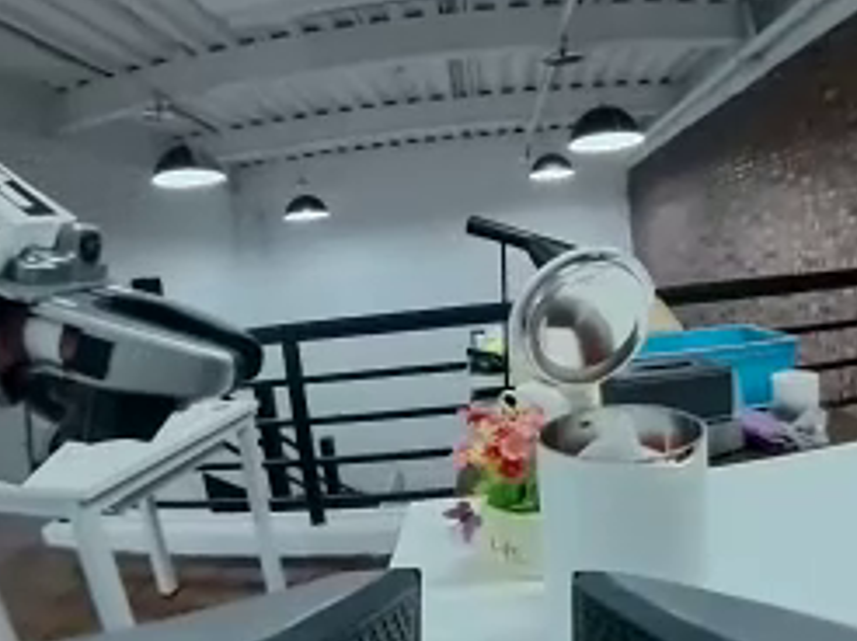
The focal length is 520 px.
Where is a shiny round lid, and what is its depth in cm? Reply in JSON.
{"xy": [587, 308], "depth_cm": 43.9}
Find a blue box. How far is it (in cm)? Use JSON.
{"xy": [754, 353], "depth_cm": 106.8}
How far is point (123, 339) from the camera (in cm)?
21.6
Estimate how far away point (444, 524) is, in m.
0.732
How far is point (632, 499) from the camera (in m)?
0.339
